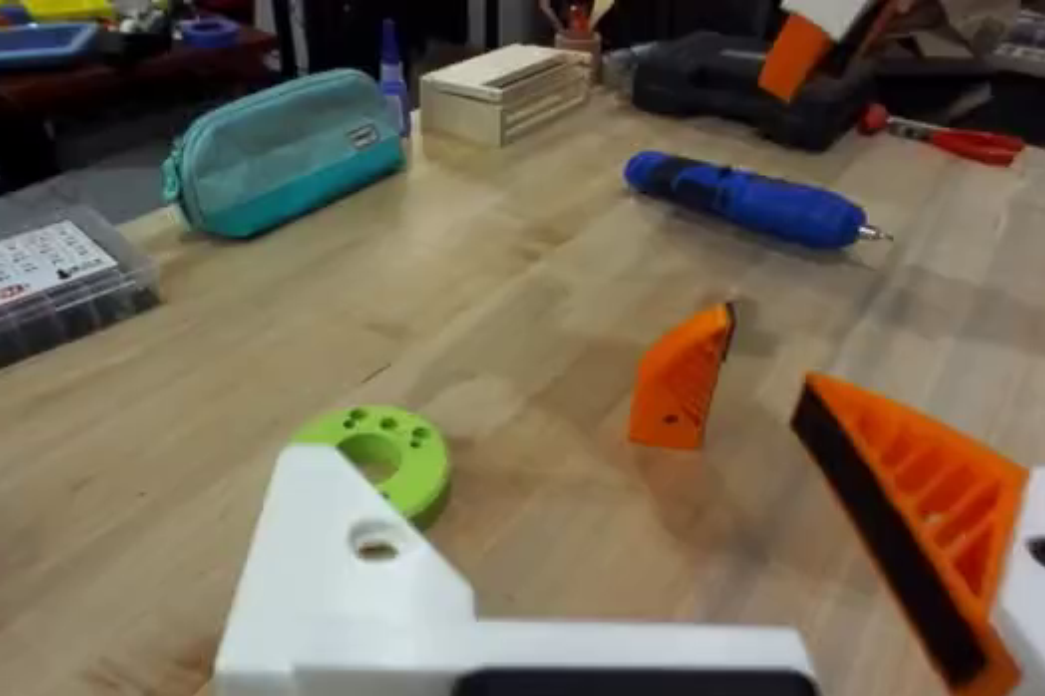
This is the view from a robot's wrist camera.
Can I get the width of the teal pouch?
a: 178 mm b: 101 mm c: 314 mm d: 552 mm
b: 101 mm

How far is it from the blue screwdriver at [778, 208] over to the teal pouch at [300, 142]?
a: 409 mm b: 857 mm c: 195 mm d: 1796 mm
a: 409 mm

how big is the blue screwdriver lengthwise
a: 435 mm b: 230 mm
b: 230 mm

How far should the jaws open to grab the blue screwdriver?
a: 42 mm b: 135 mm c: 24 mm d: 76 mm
a: 42 mm

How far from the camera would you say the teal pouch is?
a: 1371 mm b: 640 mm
b: 640 mm

